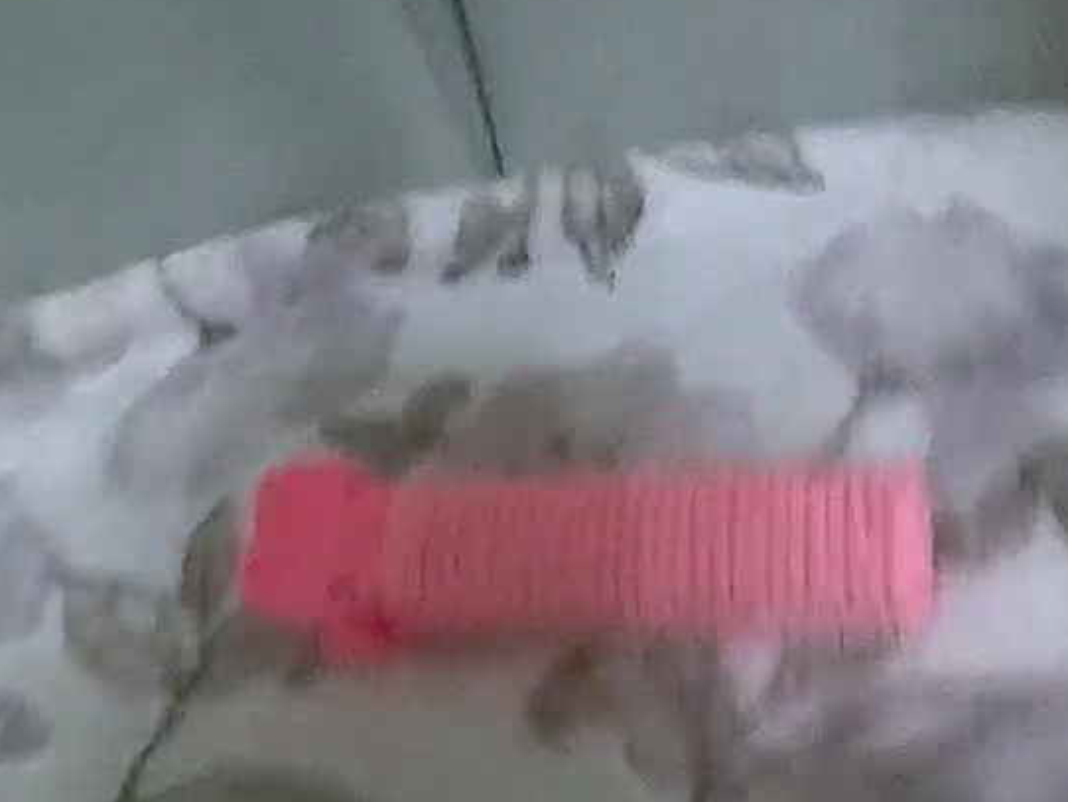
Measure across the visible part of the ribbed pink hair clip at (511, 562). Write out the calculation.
Physical size: about 10.6 cm
Edges: (239, 562), (934, 564)
Apparent size = sqrt((934 - 239)^2 + (564 - 562)^2) = 695 px
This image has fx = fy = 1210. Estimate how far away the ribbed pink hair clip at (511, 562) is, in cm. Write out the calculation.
Depth = focal length * physical size / apparent size = 1210 * 10.6 / 695 = 18.5 cm
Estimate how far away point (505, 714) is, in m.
0.189
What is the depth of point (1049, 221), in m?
0.218
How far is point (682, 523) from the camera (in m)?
0.174
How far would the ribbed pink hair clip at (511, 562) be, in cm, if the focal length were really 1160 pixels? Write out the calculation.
Depth = focal length * physical size / apparent size = 1160 * 10.6 / 695 = 17.7 cm
